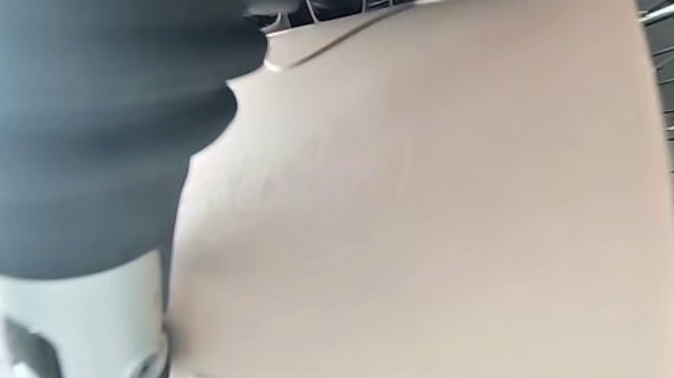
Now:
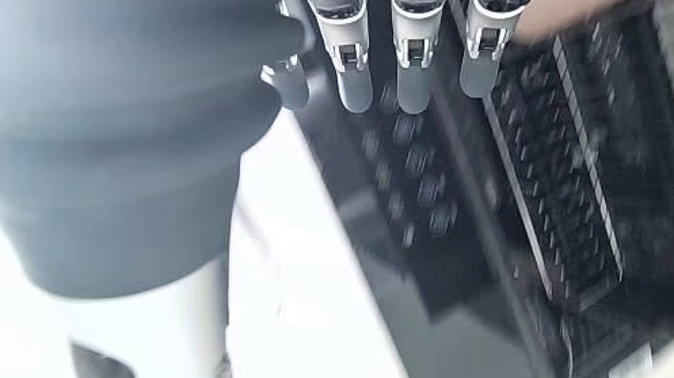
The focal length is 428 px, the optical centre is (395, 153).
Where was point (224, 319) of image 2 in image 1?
on the gripper
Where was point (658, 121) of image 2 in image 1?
hidden
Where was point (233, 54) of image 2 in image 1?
on the gripper
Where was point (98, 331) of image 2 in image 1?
on the gripper
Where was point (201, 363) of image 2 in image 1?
on the gripper
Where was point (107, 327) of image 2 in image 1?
on the gripper
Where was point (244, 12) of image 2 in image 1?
on the gripper
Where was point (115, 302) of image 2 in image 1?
on the gripper
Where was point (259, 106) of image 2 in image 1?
on the gripper
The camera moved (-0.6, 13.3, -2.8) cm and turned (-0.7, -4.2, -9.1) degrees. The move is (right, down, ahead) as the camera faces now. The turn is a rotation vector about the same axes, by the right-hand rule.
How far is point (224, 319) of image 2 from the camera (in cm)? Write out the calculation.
Match in image 1: it moves with the camera, so can't triangulate
Depth ≈ 7.4 cm
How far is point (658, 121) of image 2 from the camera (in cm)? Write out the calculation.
Match in image 1: hidden, so can't triangulate
Depth ≈ 42.3 cm
